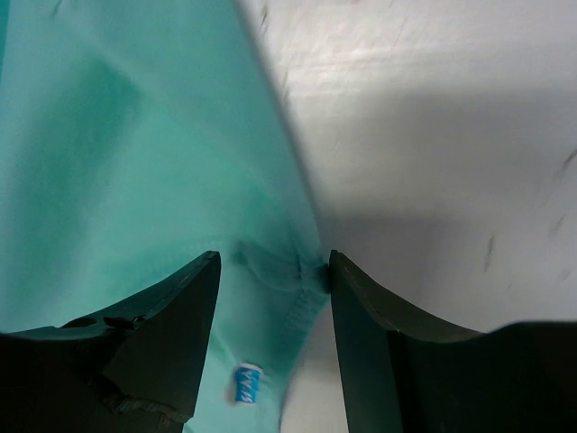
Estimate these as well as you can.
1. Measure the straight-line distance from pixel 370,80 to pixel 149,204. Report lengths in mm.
114
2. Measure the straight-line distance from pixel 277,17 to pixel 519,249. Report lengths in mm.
131
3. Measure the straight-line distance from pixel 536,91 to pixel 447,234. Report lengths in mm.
59
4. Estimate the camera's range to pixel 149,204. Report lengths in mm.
170
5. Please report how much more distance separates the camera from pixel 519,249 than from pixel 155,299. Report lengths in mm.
46
